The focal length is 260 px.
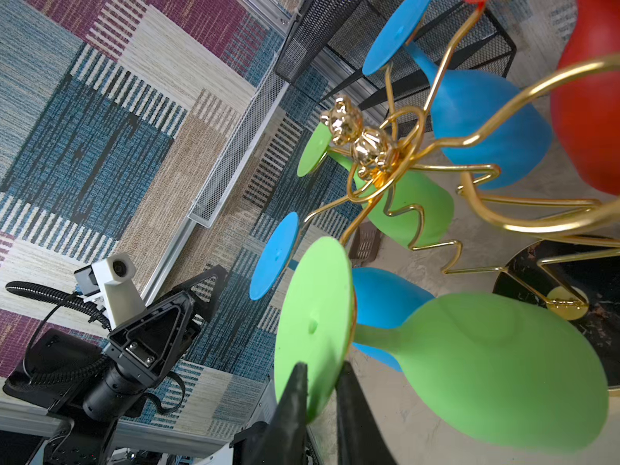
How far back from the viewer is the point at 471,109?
0.221m

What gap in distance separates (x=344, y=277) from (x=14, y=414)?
0.893m

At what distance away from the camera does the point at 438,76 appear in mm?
138

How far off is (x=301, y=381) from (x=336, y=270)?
0.040 m

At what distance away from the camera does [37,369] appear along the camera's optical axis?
29.0 cm

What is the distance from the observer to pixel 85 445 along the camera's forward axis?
12.77 inches

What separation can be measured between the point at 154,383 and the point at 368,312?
0.228 meters

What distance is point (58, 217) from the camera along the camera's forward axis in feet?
1.915

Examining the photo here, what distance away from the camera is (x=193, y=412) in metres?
0.748

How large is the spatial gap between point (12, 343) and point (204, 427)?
18.92 inches

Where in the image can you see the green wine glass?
(478, 370)

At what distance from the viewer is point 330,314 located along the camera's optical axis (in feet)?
0.333

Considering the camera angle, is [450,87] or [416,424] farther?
[416,424]

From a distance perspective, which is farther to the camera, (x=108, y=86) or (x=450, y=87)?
(x=108, y=86)

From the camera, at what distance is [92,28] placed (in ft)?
1.819

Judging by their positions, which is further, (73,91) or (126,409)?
(73,91)

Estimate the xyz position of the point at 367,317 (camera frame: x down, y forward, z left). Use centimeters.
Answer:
(6.5, 21.2, -4.7)

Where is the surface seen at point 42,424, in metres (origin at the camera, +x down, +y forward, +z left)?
(0.396, 0.609, 0.587)
